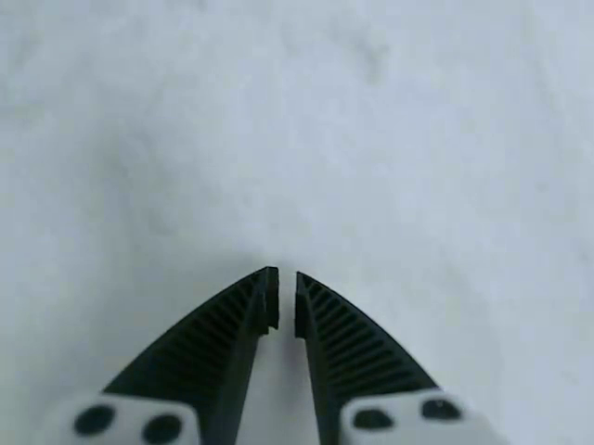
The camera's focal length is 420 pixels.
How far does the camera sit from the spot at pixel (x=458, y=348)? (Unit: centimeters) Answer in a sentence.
From where the picture was taken, the spot at pixel (x=458, y=348) is about 12.6 cm away.
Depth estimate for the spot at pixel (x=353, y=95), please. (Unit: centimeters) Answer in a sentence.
Relative to the camera, the spot at pixel (x=353, y=95) sits at a depth of 13.6 cm.
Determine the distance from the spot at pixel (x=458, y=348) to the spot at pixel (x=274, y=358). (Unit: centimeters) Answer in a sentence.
A string stretched from the spot at pixel (x=458, y=348) to the spot at pixel (x=274, y=358) would measure 5.7 cm.
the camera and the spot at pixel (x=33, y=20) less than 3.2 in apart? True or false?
False.
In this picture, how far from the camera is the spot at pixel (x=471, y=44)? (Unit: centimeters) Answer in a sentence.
Measured from the camera, the spot at pixel (x=471, y=44) is 13.0 cm away.
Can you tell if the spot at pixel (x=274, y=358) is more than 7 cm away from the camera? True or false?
True.
